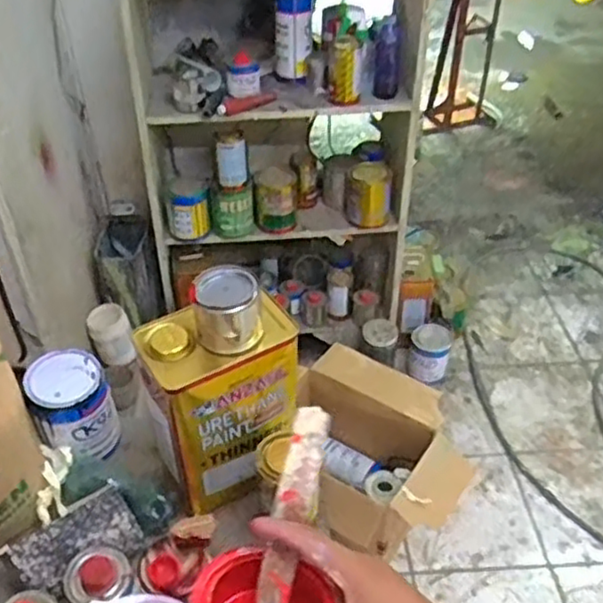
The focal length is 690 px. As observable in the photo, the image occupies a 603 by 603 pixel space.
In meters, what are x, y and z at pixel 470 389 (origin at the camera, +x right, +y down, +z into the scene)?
(0.488, 0.257, 2.053)

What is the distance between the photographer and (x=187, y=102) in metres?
1.58

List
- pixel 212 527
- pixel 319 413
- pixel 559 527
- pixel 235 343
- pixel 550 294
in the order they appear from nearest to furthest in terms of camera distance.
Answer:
1. pixel 319 413
2. pixel 235 343
3. pixel 212 527
4. pixel 559 527
5. pixel 550 294

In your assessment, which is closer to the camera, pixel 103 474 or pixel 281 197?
pixel 103 474

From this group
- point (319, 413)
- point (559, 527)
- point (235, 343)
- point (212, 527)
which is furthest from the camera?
point (559, 527)

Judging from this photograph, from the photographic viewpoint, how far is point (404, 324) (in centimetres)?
203.3

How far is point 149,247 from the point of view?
180.3 cm

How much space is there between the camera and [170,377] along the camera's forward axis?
28.29 inches

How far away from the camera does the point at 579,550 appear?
65.19 inches

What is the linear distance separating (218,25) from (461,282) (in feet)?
3.68

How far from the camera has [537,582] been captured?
158.6 cm

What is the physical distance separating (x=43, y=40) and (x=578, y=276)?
192.0 centimetres

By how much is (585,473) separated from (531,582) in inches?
14.46

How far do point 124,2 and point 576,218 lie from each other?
192.3 cm

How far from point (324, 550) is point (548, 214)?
7.545ft

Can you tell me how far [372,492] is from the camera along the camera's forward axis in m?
1.50

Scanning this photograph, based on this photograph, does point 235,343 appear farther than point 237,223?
No

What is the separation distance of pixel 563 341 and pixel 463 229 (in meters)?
0.60

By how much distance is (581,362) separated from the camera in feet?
7.18

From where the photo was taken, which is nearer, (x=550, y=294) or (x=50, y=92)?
(x=50, y=92)

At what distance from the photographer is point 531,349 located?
2.21m

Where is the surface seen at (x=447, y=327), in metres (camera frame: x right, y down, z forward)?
(0.431, 0.078, 2.094)

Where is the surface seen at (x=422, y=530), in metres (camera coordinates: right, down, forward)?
(0.285, 0.545, 1.673)
